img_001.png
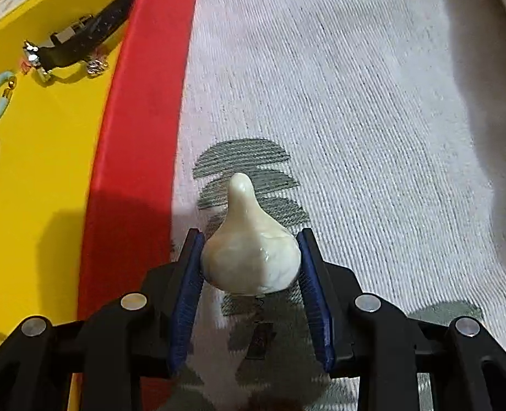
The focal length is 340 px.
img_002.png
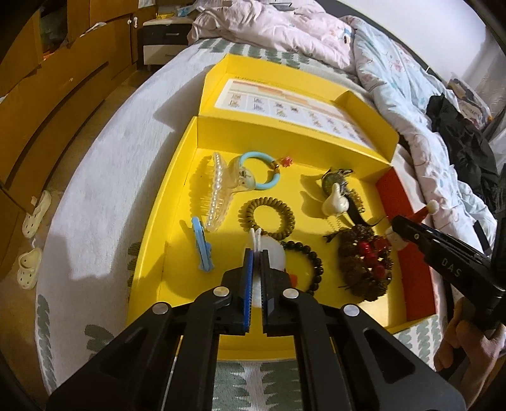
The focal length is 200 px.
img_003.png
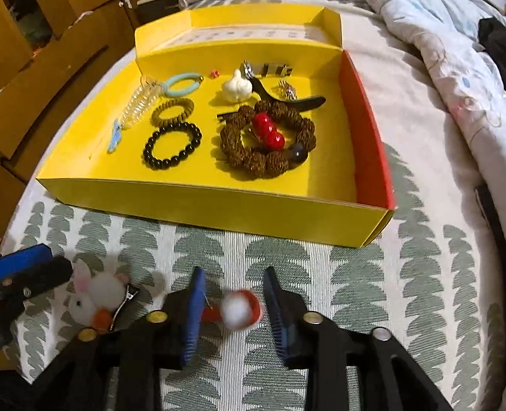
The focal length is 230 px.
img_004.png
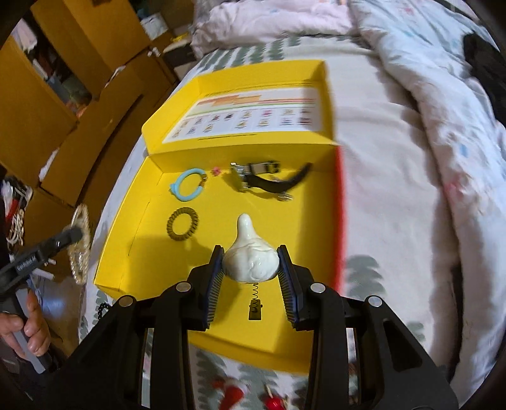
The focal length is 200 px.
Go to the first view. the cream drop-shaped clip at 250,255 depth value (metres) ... 0.101
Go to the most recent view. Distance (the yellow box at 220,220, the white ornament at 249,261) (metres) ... 0.175
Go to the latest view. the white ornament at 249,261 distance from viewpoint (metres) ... 0.098
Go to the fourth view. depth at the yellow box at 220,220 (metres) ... 0.268
